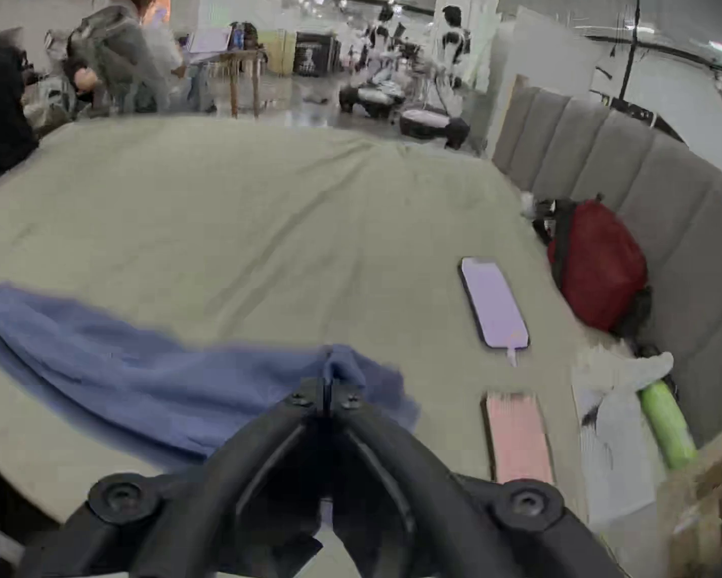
Input: Can you tell how far pixel (342,123) is from the camera?
Output: Pixel (342,123) sits about 2.816 metres away.
Input: Who is nearer to the camera, pixel (490,142) or pixel (202,189)?
Output: Pixel (202,189) is closer.
Input: Pixel (230,241) vs pixel (294,197), which is nearer the lens?
Output: Pixel (230,241), I think.
Input: Quick one: pixel (441,319) or pixel (526,181), which is farther out from the camera?
Output: The more distant is pixel (526,181).
